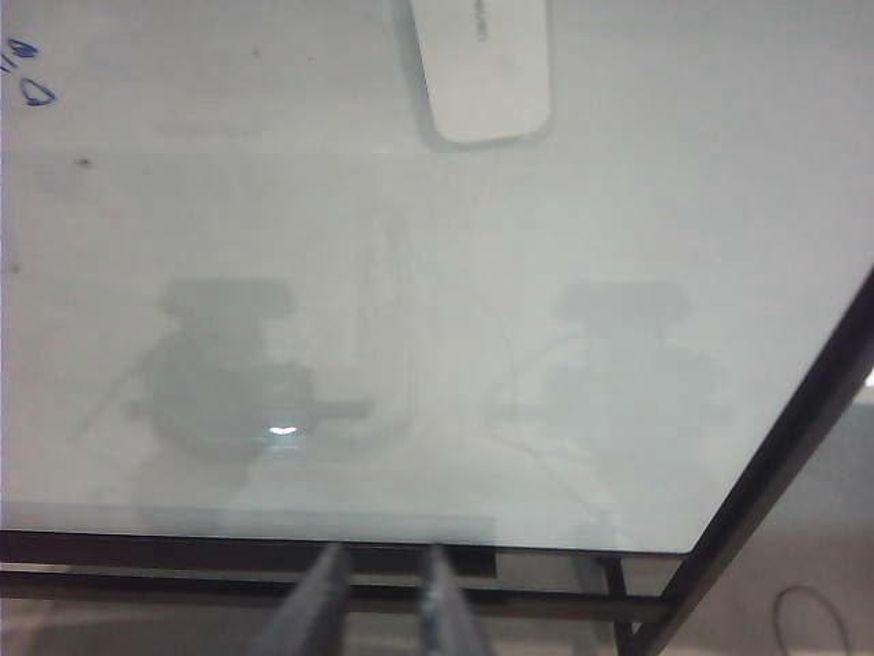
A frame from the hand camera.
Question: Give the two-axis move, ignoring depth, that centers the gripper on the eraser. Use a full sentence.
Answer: The alignment correction needed for the eraser in the gripper frame is 2.4 centimetres right and 2.4 centimetres up.

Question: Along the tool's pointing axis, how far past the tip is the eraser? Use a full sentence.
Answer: Along the gripper's pointing direction, the eraser lies ahead of the fingertips by 29.3 centimetres.

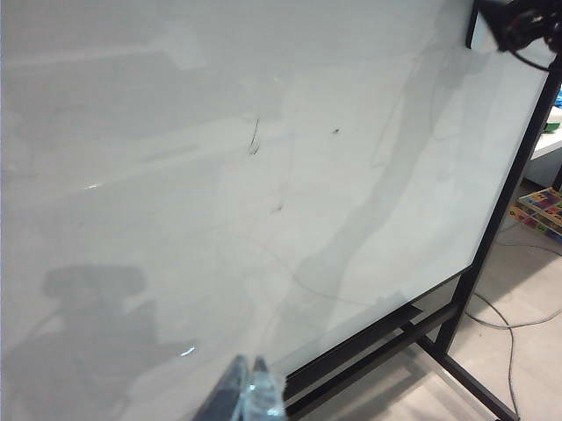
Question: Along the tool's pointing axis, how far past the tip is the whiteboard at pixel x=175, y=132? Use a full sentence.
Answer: Along the gripper's pointing direction, the whiteboard lies ahead of the fingertips by 30.1 centimetres.

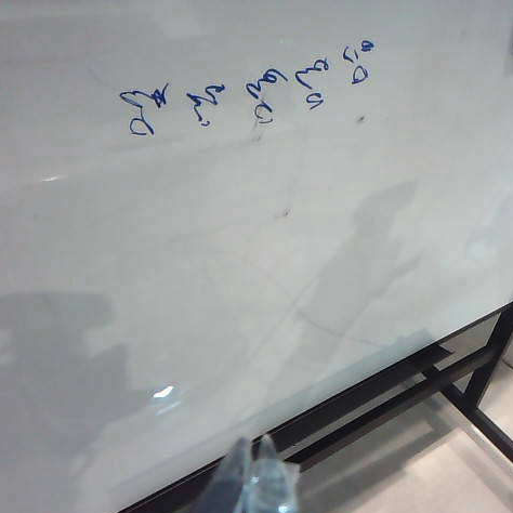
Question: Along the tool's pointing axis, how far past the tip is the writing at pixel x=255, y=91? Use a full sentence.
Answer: Along the gripper's pointing direction, the writing at pixel x=255, y=91 lies ahead of the fingertips by 35.7 centimetres.

